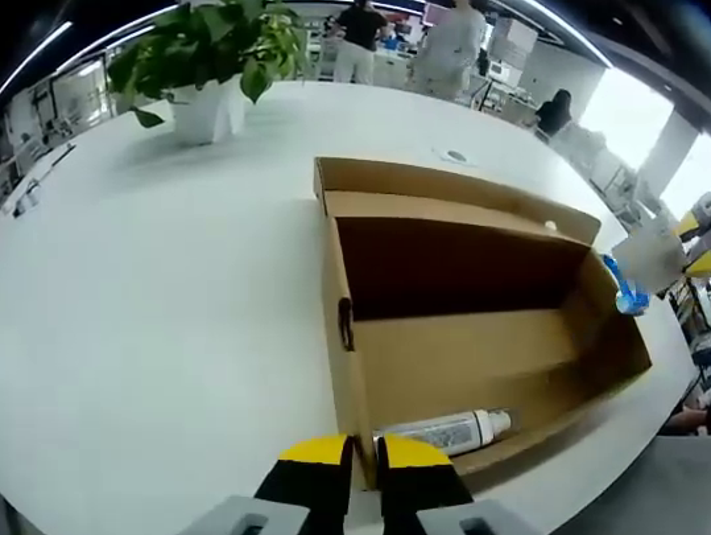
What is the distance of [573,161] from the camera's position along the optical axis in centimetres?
200.9

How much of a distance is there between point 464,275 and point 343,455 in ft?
0.626

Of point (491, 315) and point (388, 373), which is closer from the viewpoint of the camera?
point (388, 373)

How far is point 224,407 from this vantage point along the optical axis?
0.550ft

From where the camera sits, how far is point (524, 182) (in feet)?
1.676

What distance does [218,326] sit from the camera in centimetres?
21.0

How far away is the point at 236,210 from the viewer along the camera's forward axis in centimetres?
30.6

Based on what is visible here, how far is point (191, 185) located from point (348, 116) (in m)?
0.381

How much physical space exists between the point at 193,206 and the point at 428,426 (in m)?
0.347

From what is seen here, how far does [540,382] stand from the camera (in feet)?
0.683

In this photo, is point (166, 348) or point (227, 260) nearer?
point (166, 348)

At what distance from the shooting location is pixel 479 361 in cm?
21.7

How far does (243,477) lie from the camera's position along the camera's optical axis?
13.7cm

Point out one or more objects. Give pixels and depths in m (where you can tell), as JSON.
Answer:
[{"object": "white tube", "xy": [446, 429], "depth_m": 0.150}, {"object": "open cardboard shoe box", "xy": [459, 345], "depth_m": 0.224}, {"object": "potted plant", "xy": [209, 56]}]

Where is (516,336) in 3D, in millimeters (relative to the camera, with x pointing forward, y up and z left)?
(240, -65, -162)

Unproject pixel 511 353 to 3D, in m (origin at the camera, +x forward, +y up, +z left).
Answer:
(0.226, -0.078, -0.149)

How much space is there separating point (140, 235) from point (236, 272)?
16.0 centimetres

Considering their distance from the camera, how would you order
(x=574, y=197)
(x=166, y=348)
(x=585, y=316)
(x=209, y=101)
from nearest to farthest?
(x=166, y=348) < (x=585, y=316) < (x=209, y=101) < (x=574, y=197)
